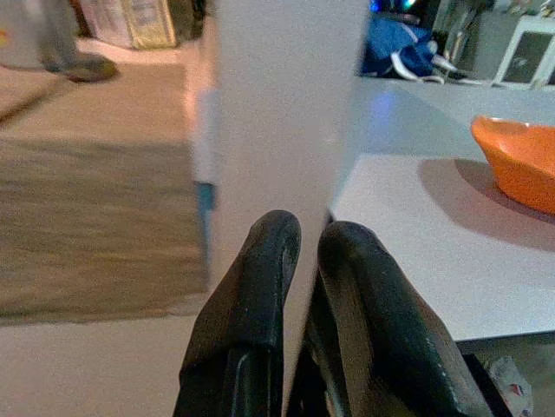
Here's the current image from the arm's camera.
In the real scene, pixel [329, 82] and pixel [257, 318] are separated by 21 centimeters, point to point.
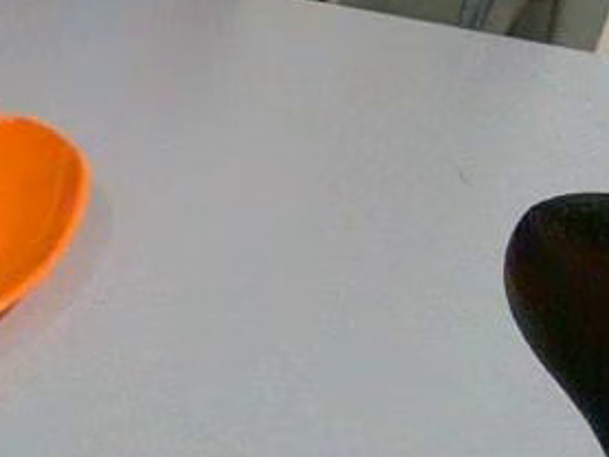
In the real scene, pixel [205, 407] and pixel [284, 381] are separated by 3 centimeters, point to point.
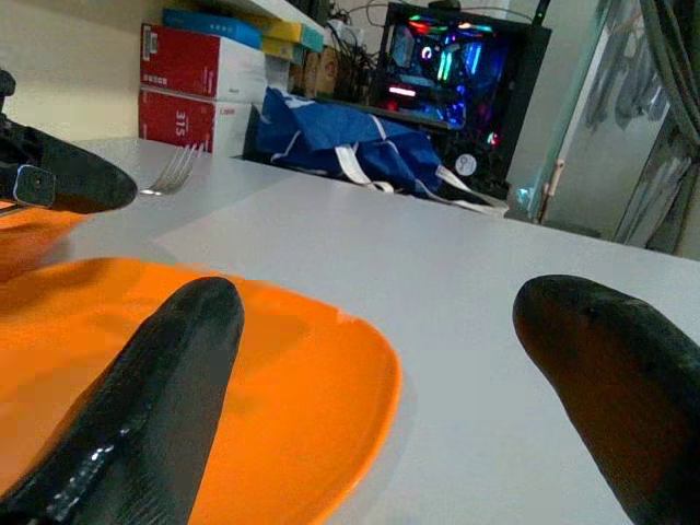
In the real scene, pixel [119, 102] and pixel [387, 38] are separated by 75 centimeters, point to point.
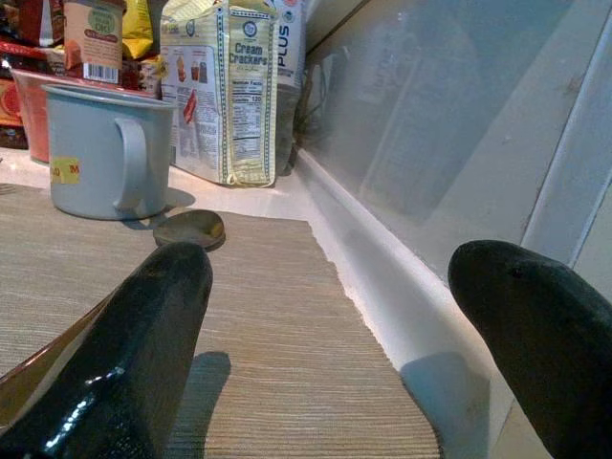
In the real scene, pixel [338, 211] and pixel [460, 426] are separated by 20 centimeters, point to point.
